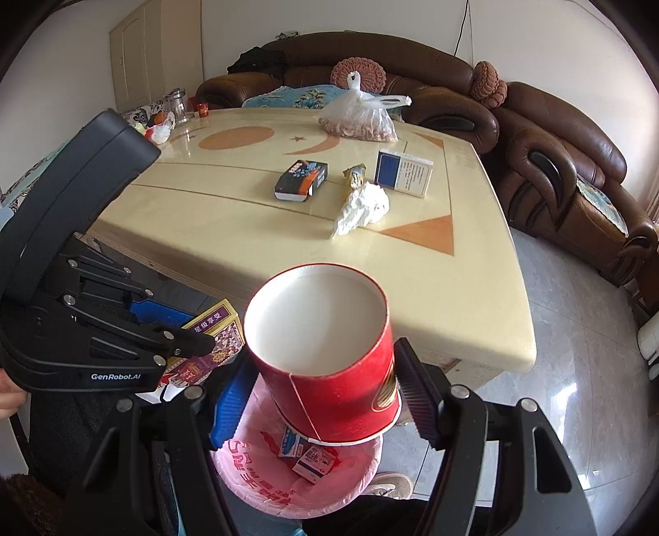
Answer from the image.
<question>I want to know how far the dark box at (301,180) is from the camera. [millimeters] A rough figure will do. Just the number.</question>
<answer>332</answer>
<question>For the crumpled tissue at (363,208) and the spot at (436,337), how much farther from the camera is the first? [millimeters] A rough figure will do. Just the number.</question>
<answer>64</answer>
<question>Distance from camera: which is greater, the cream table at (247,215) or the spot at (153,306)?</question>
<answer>cream table at (247,215)</answer>
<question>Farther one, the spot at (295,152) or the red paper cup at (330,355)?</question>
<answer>spot at (295,152)</answer>
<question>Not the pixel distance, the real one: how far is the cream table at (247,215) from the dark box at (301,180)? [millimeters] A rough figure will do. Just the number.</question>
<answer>87</answer>
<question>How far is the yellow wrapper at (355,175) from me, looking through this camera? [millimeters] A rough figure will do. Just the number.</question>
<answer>348</answer>
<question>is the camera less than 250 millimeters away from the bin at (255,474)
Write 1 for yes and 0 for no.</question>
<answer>0</answer>
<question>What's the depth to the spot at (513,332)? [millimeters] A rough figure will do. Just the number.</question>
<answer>214</answer>
